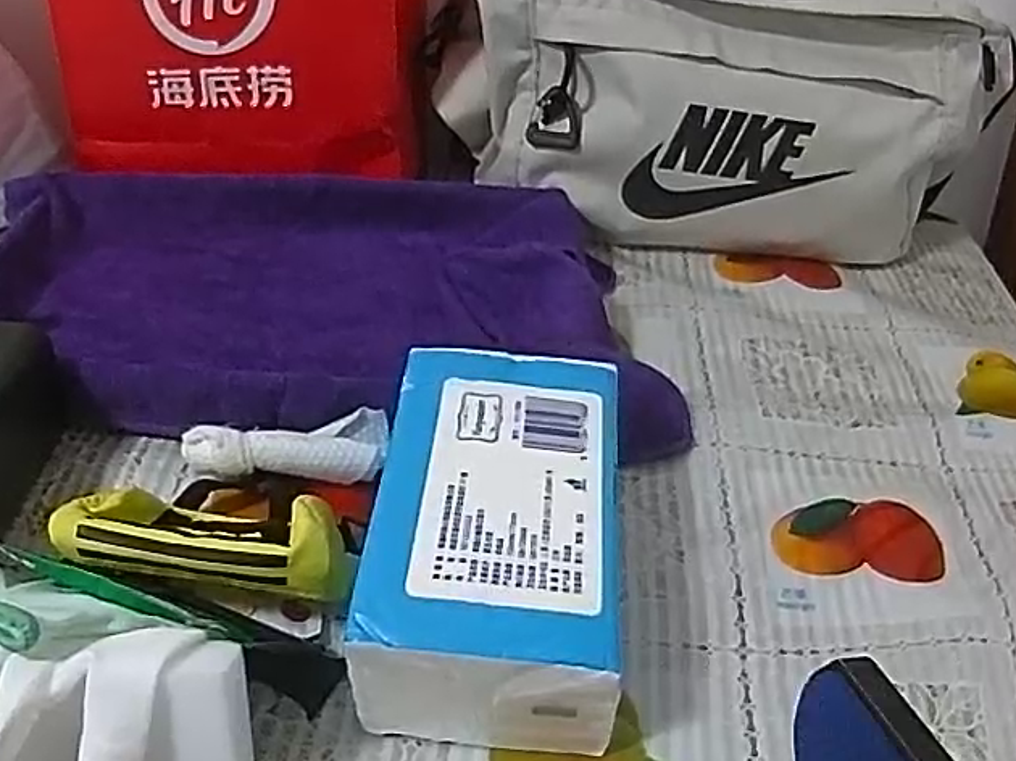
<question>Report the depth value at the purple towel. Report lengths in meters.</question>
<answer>About 0.565 m</answer>
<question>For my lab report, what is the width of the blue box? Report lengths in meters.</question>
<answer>About 0.087 m</answer>
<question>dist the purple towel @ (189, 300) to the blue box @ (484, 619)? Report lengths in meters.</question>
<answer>About 0.317 m</answer>
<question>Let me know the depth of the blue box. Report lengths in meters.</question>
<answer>About 0.309 m</answer>
